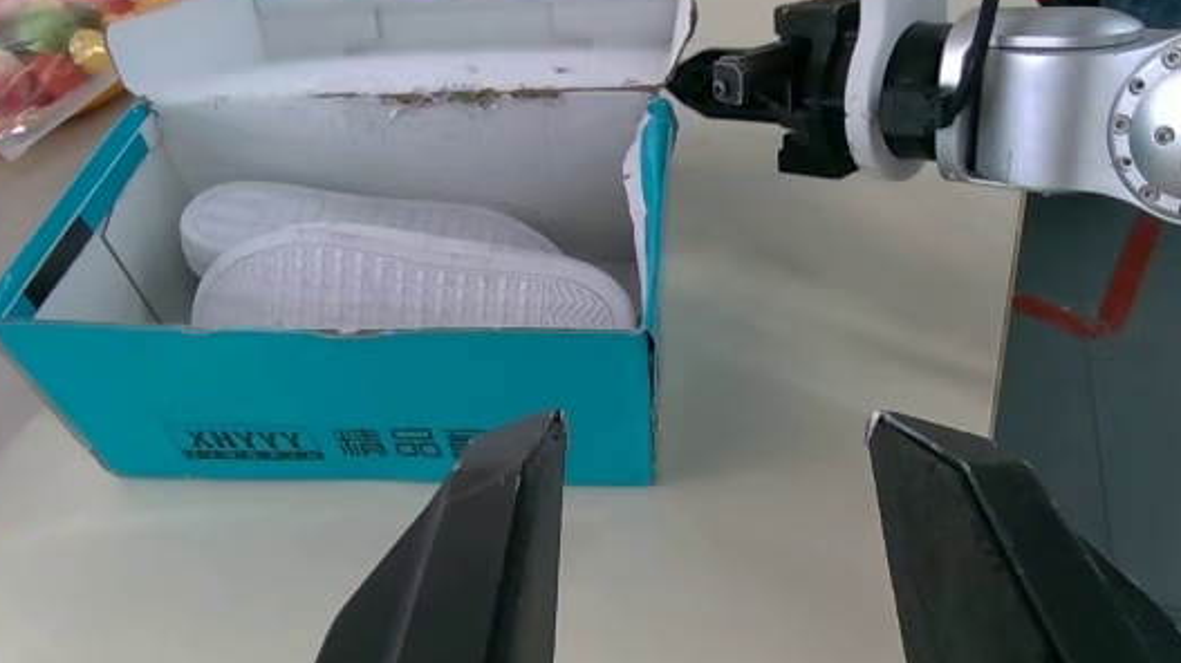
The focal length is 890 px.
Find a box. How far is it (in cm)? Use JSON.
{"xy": [491, 83], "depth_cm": 34.7}
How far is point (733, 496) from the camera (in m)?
0.32
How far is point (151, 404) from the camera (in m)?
0.29
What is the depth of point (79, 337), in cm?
26.5
